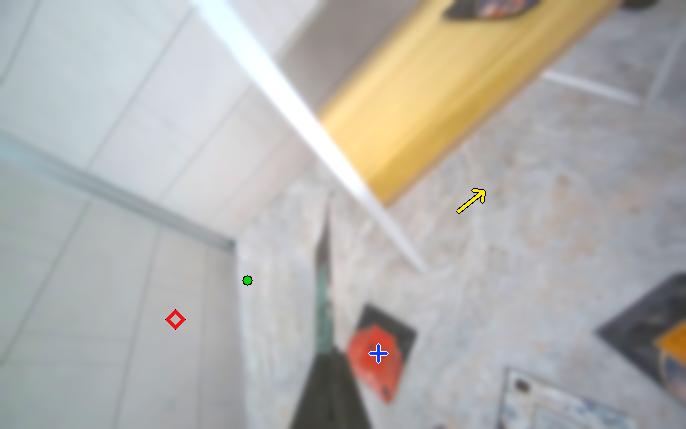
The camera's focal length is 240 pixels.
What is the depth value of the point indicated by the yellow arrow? The depth is 317 millimetres.
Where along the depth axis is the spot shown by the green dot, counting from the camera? About 546 millimetres.
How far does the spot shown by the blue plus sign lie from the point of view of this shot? Maybe 312 millimetres.
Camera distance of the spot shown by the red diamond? 464 millimetres, roughly.
